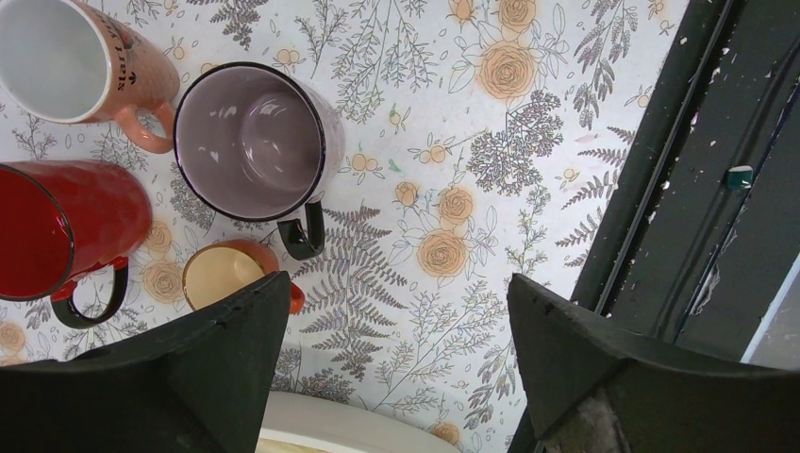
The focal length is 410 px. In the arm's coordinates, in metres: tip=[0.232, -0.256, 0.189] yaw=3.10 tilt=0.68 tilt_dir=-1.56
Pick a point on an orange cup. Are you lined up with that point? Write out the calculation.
Orange cup: at (234, 261)
Spot straight below the gripper: (407, 210)
Gap right in the picture ≈ -0.119 m
Gap up in the picture ≈ -0.029 m
Picture right, in the arm's axes = (cos(yaw), sin(yaw)) = (cos(3.10), sin(3.10)) = (-0.999, 0.042)
Picture up, in the arm's axes = (-sin(yaw), cos(yaw)) = (-0.042, -0.999)
Move = gap right × picture right + gap up × picture up = -0.119 × (-0.999, 0.042) + (-0.029) × (-0.042, -0.999) = (0.120, 0.024) m
New position = tip + move = (0.232, -0.256) + (0.120, 0.024) = (0.352, -0.232) m
Length of the move = √(0.120² + 0.024²) = 0.122 m
Lined up (within 0.02 m)? 0.122 ≥ 0.02, so no
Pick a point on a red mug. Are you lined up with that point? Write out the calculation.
Red mug: at (75, 217)
Spot straight below the gripper: (407, 210)
Gap right in the picture ≈ -0.206 m
Gap up in the picture ≈ 0.005 m
Picture right, in the arm's axes = (cos(yaw), sin(yaw)) = (cos(3.10), sin(3.10)) = (-0.999, 0.042)
Picture up, in the arm's axes = (-sin(yaw), cos(yaw)) = (-0.042, -0.999)
Move = gap right × picture right + gap up × picture up = -0.206 × (-0.999, 0.042) + 0.005 × (-0.042, -0.999) = (0.206, -0.014) m
New position = tip + move = (0.232, -0.256) + (0.206, -0.014) = (0.438, -0.270) m
Length of the move = √(0.206² + (-0.014)²) = 0.206 m
Lined up (within 0.02 m)? 0.206 ≥ 0.02, so no
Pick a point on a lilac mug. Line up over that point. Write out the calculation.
Lilac mug: at (259, 132)
Spot straight below the gripper: (407, 210)
Gap right in the picture ≈ -0.115 m
Gap up in the picture ≈ 0.060 m
Picture right, in the arm's axes = (cos(yaw), sin(yaw)) = (cos(3.10), sin(3.10)) = (-0.999, 0.042)
Picture up, in the arm's axes = (-sin(yaw), cos(yaw)) = (-0.042, -0.999)
Move = gap right × picture right + gap up × picture up = -0.115 × (-0.999, 0.042) + 0.060 × (-0.042, -0.999) = (0.112, -0.065) m
New position = tip + move = (0.232, -0.256) + (0.112, -0.065) = (0.344, -0.321) m
Length of the move = √(0.112² + (-0.065)²) = 0.129 m
Already lined up (within 0.02 m)? 0.129 ≥ 0.02, so no
